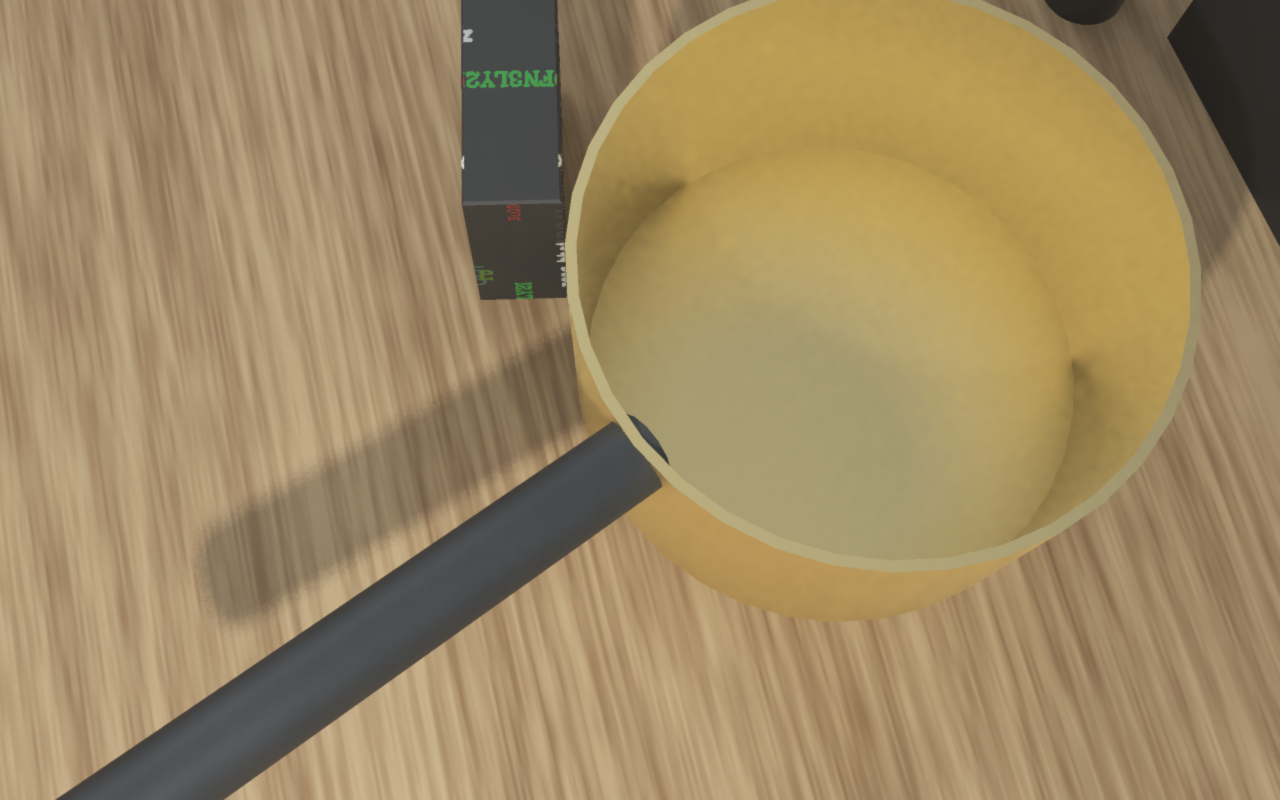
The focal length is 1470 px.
Camera-to-box seen at x=513, y=147 range, in metres? 0.419 m
What depth does the camera see pixel x=563, y=653 at, in metres? 0.450 m
The pot seen at x=802, y=346 — depth, in metres? 0.479 m
Looking at this photo, what's the depth of pixel x=640, y=489, in metres? 0.373 m
What's the distance from my viewpoint to pixel x=58, y=296, in metres? 0.480 m
